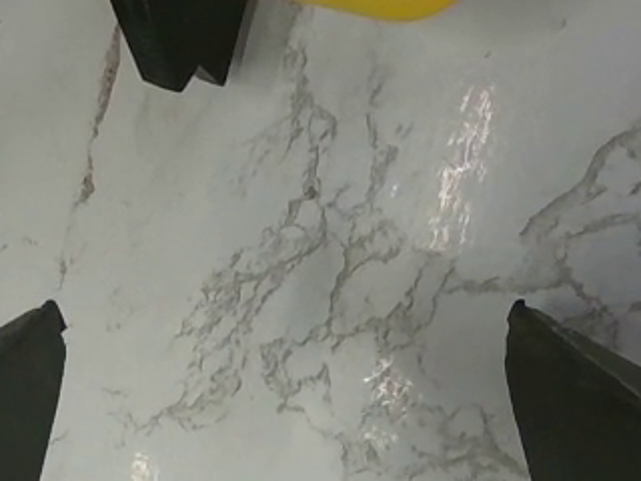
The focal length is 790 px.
How far does the camera sit from the spot at 557,391? I need it in centimeters.

12.2 cm

How far back from the lens is the spot at 519,13? I need it in centimeters.

15.4 cm

what depth is the spot at 77,459 at
I need it in centimeters.

23.2 cm

what is distance of the spot at 157,191 to the camera
I need it in centimeters.

20.7 cm

Can you measure the spot at 491,131 to the spot at 157,191? I need it in centimeters.

9.2 cm

